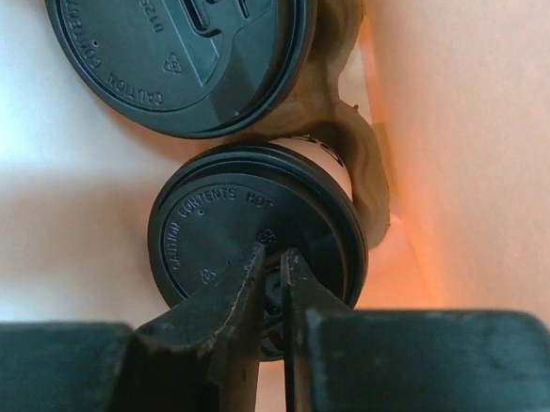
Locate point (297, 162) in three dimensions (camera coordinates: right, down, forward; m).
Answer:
(0.008, -0.015, 0.137)

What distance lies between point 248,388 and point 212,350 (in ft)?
0.168

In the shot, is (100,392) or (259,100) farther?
(259,100)

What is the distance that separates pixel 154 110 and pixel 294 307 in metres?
0.098

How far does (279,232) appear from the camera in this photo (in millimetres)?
140

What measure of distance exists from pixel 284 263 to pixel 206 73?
7.0 cm

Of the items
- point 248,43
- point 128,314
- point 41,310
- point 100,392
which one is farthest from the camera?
point 128,314

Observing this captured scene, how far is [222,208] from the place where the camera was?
0.464ft

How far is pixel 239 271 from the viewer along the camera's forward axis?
4.47 inches

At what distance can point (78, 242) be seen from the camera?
7.09 inches

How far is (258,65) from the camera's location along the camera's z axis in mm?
133

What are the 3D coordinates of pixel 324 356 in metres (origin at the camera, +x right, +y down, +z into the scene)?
(0.004, 0.012, 0.033)

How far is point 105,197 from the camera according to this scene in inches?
7.30

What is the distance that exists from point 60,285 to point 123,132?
0.239ft

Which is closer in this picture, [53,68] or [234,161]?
[234,161]

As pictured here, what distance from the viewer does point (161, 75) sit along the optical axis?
0.143 meters

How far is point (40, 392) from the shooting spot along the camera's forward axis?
3.1 centimetres

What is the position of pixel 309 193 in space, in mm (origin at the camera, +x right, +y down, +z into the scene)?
(12, -4, 136)

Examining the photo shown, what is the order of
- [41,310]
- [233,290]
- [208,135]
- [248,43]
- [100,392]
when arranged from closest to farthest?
[100,392], [233,290], [248,43], [208,135], [41,310]

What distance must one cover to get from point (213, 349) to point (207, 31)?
0.349 ft

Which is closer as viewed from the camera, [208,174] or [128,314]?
[208,174]

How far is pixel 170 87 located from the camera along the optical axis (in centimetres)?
14.4
